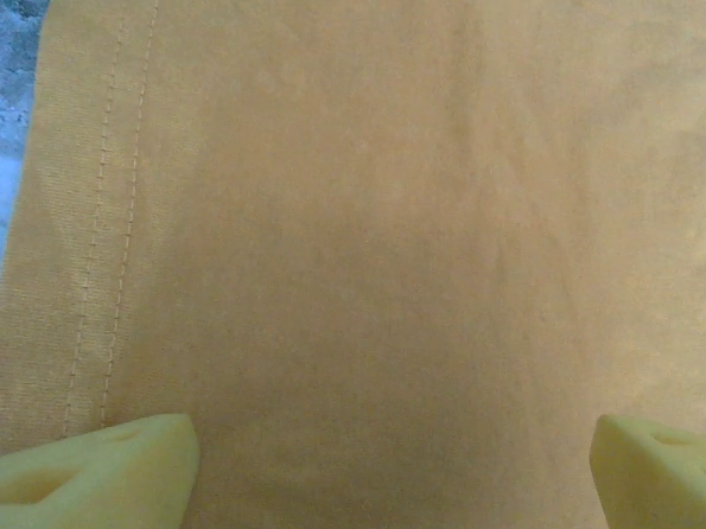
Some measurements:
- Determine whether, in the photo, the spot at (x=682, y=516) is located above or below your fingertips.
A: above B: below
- B
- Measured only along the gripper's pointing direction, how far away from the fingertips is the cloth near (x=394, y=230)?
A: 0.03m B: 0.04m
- B
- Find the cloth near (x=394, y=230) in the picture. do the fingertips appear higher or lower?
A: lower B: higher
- A
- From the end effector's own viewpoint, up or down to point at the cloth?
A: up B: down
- A
